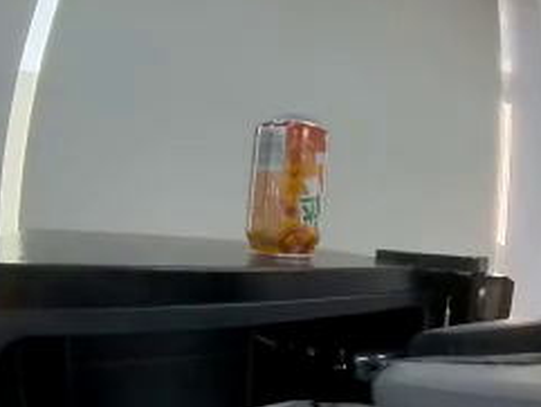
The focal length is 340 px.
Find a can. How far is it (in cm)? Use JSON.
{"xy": [288, 190], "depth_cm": 26.1}
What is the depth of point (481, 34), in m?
1.32
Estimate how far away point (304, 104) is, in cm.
84.2
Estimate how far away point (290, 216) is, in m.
0.26
